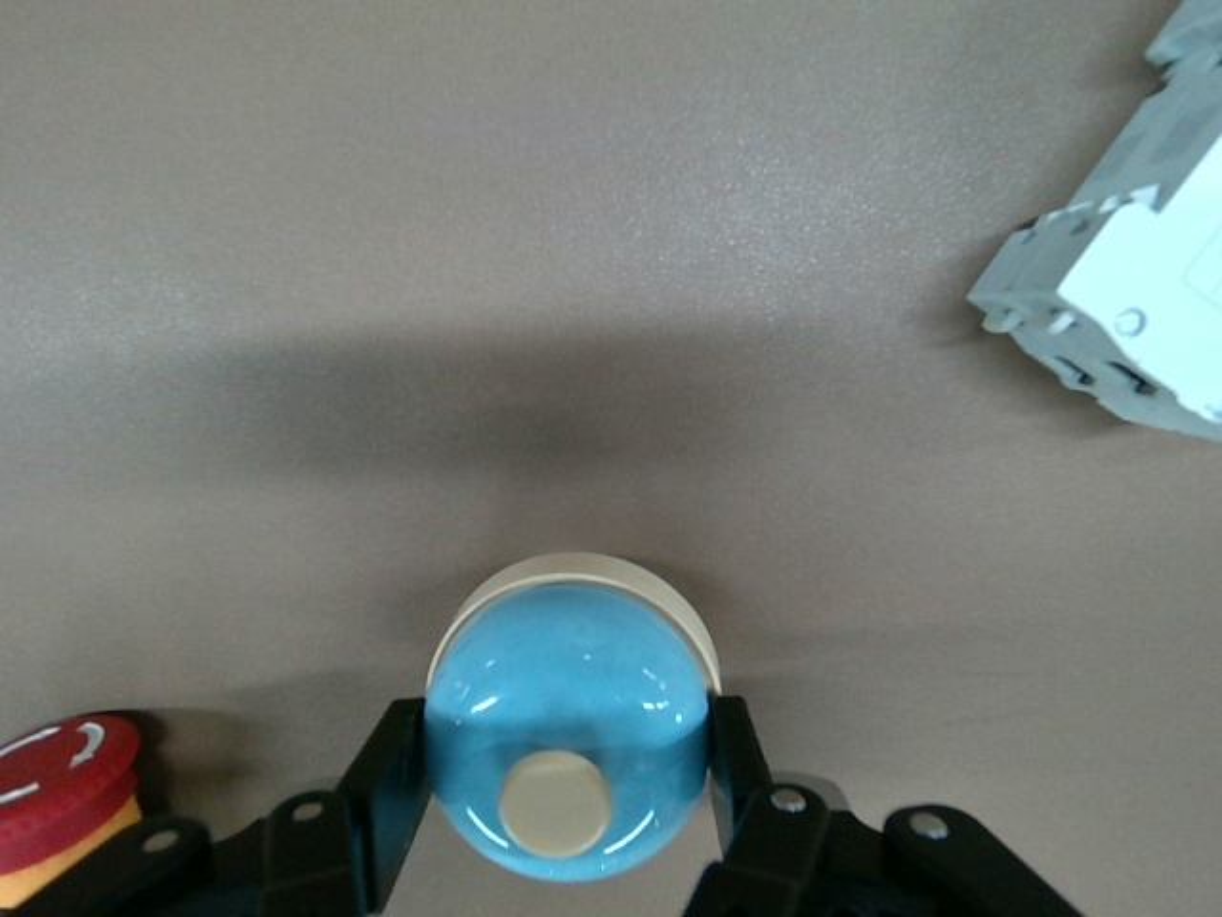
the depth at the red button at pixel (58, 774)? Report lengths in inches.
6 in
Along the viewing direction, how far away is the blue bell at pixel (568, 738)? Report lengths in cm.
13 cm
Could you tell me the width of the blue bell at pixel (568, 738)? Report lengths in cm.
5 cm
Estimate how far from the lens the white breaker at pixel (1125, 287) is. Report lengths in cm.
11 cm
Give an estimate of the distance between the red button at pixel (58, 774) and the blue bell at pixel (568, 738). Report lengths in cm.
11 cm
